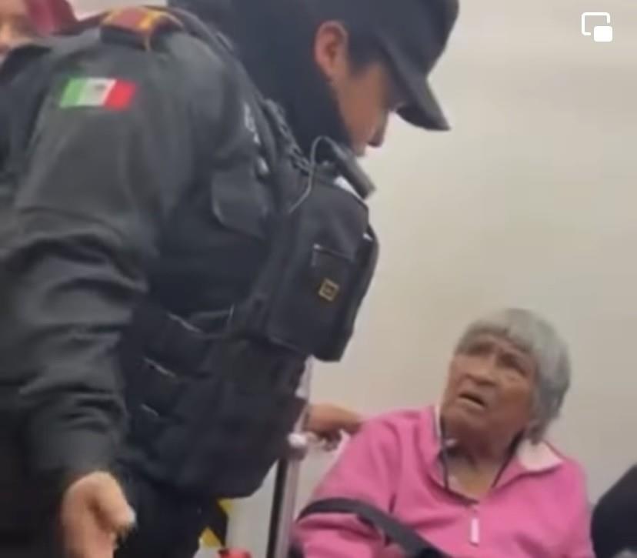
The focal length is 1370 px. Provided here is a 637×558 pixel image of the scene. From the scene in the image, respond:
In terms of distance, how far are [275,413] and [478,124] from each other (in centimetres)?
74

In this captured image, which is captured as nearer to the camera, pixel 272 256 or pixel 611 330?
pixel 272 256

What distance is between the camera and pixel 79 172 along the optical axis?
82cm

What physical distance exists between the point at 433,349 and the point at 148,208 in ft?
2.72

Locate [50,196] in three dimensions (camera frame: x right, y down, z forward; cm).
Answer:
(-16, -5, 81)

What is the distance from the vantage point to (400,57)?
42.6 inches

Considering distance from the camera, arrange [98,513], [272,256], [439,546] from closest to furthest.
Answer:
[98,513] → [272,256] → [439,546]

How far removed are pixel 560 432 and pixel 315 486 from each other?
1.04 feet

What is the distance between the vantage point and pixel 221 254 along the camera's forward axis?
945 millimetres

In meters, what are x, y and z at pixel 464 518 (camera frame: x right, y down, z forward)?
(0.15, 0.25, 1.45)

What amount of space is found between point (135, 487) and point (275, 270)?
0.18 meters

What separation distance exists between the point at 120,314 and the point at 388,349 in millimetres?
825

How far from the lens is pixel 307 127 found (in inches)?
41.9

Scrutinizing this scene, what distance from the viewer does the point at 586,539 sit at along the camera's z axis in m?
1.49

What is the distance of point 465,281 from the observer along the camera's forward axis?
5.41 feet

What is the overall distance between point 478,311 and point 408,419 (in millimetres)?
181

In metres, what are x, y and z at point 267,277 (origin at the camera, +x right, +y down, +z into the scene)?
(-0.04, 0.00, 0.99)

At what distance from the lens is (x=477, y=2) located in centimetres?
163

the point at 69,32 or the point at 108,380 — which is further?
the point at 69,32

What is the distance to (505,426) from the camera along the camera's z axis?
5.03 ft

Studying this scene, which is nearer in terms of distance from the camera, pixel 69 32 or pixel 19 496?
pixel 19 496

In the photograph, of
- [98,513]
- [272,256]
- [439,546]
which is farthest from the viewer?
[439,546]

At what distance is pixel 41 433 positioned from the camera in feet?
2.52
